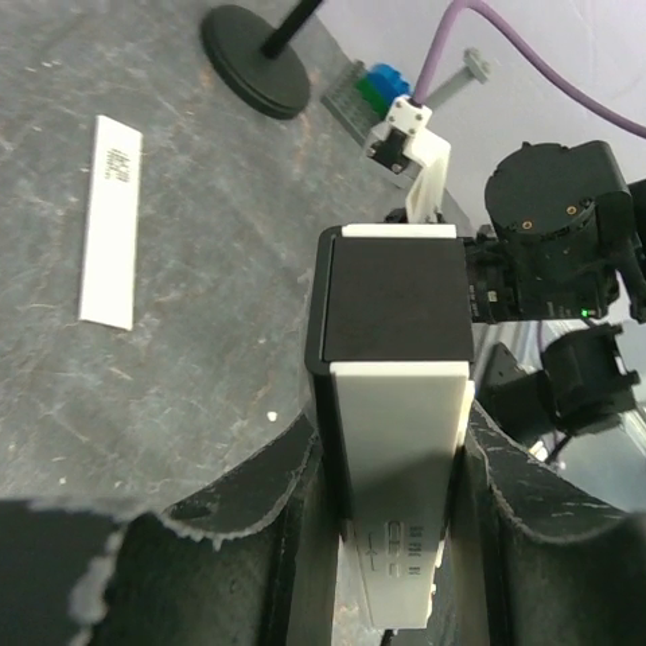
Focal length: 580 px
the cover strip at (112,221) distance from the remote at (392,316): 32.9 centimetres
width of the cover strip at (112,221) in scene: 3.0 centimetres
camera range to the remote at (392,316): 8.2 centimetres
